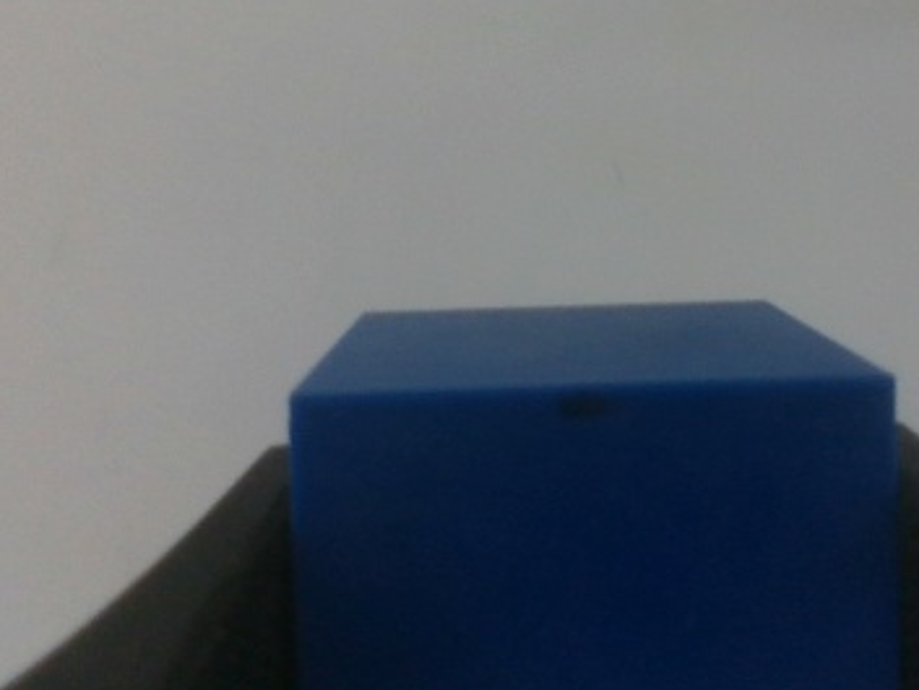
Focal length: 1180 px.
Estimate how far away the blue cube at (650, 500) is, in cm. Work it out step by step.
Actual span ≈ 5.4 cm
Edges: (296, 505), (895, 498)
Span in pixels = sqrt((895 - 296)^2 + (505 - 498)^2) = 599 px
Depth = focal length * actual span / span in pixels = 1180 * 5.4 / 599 = 10.6 cm
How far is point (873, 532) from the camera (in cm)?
10.7
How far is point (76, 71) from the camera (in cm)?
23.0
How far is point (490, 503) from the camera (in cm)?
10.6
